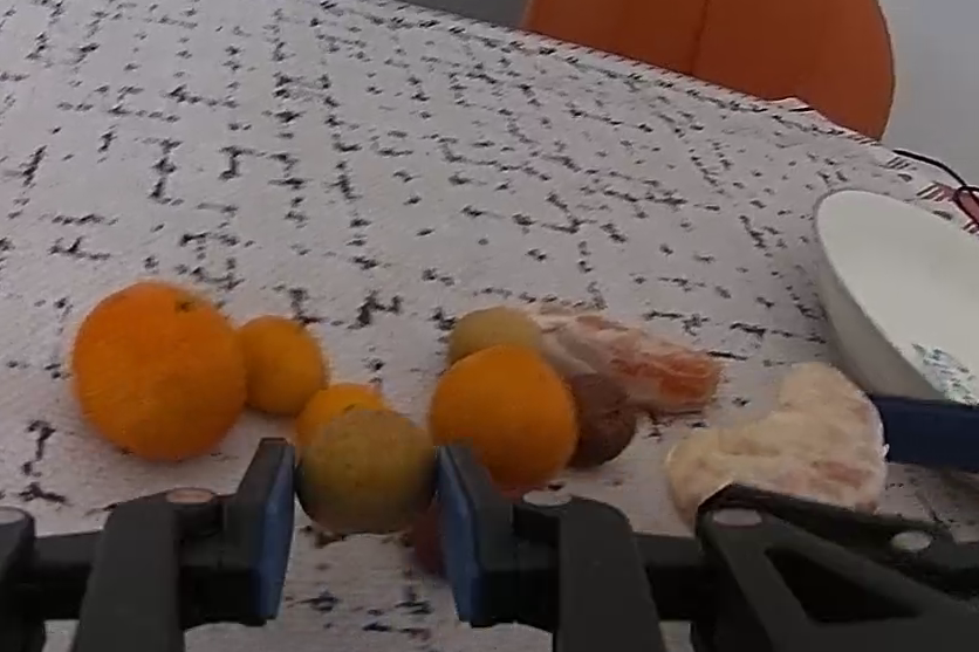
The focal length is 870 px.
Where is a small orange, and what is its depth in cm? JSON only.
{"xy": [161, 383], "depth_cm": 18.0}
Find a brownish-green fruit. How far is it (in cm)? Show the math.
Position in the image: (369, 462)
Opposite edges: (365, 410), (365, 533)
Apparent span = 533 - 410 = 123 px
Physical span ~ 2.1 cm
Distance from the camera = focal length * physical span / apparent span = 870 * 2.1 / 123 = 14.9 cm
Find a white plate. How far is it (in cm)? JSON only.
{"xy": [929, 314], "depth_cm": 35.6}
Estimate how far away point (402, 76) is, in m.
0.417
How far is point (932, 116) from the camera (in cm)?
107.3
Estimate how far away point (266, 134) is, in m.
0.331
